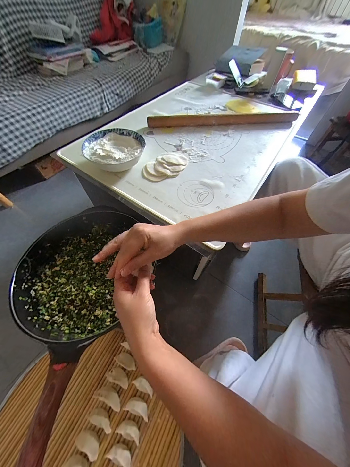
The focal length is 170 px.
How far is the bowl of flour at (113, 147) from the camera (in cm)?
42.9
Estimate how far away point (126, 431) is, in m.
0.355
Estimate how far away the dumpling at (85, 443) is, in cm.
35.3
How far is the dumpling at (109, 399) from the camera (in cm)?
39.6
